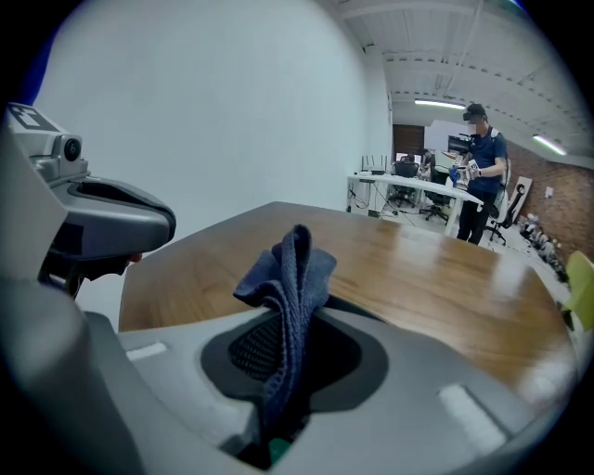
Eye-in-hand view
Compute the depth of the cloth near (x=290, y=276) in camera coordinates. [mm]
Approx. 101 mm
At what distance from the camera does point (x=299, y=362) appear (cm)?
Approx. 7.4 cm
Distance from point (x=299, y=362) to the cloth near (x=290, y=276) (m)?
Approx. 0.061 m
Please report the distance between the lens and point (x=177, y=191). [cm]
Approx. 35.0 cm
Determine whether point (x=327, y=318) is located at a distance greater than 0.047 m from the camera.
Yes
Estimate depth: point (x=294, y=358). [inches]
Approx. 2.9 in
